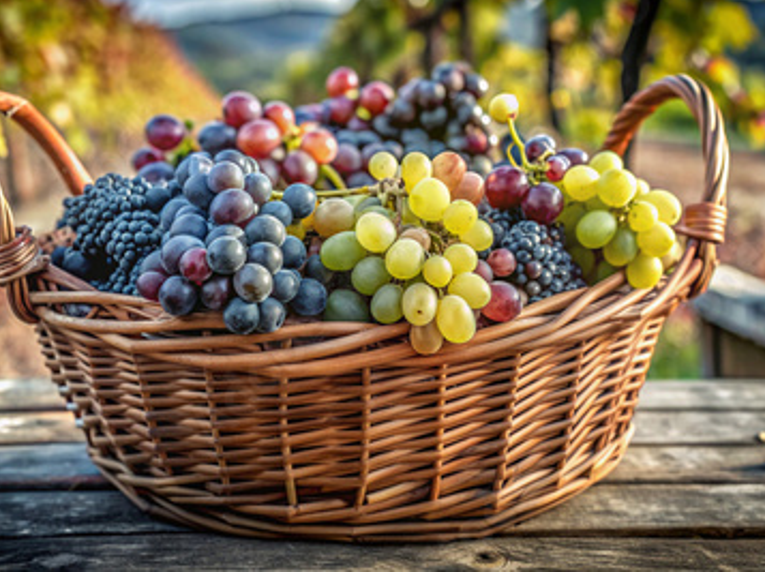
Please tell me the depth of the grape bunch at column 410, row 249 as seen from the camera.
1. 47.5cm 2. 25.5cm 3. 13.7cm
1. 47.5cm
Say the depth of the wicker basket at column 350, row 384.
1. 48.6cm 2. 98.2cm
1. 48.6cm
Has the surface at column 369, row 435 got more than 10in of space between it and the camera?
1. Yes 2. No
1. Yes
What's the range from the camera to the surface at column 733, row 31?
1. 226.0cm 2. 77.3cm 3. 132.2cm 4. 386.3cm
3. 132.2cm
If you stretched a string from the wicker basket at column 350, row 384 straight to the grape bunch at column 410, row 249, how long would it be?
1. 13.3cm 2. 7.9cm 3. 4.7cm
2. 7.9cm
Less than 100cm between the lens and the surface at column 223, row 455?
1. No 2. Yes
2. Yes
